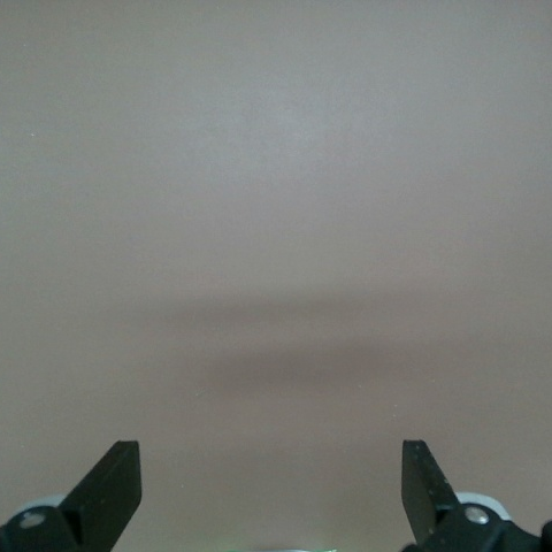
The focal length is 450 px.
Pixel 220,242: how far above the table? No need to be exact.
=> Approx. 0 in
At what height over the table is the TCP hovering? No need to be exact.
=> Approx. 18 in
